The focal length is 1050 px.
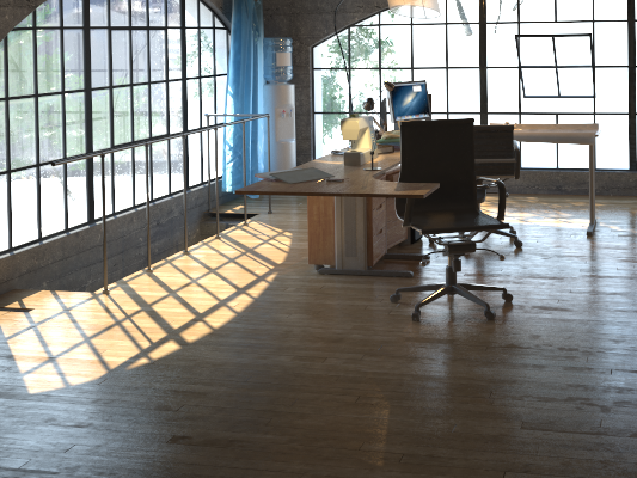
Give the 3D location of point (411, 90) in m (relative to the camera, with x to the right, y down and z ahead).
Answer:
(0.72, -1.14, 8.08)

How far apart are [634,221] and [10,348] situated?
4.84 metres

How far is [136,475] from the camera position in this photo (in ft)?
12.7

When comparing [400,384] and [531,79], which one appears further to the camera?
[531,79]

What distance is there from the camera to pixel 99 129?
3257 cm

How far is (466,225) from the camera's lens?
564 centimetres

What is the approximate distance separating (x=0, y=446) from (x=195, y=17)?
26.8 meters

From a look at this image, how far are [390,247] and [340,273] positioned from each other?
33.6 inches

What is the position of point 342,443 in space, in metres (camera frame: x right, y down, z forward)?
(0.09, 0.74, 4.07)

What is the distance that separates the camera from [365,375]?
4.81m

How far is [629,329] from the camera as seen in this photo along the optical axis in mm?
5344

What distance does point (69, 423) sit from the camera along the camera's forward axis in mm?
4396

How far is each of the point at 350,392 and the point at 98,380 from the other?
1.14 m

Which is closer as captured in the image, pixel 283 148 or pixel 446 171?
pixel 446 171

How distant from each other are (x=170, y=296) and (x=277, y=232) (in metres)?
1.96

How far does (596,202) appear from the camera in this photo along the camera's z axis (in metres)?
9.08

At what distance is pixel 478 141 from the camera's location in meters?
7.24

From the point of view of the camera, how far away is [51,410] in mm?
4550

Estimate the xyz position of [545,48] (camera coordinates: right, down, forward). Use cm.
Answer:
(470, -390, 2133)

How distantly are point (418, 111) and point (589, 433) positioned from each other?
442 centimetres

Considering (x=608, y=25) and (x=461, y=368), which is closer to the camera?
(x=461, y=368)

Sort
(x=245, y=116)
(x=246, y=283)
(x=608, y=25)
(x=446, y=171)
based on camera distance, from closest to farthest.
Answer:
(x=446, y=171) < (x=246, y=283) < (x=245, y=116) < (x=608, y=25)

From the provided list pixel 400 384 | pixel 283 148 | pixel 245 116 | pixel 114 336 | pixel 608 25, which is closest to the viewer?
pixel 400 384
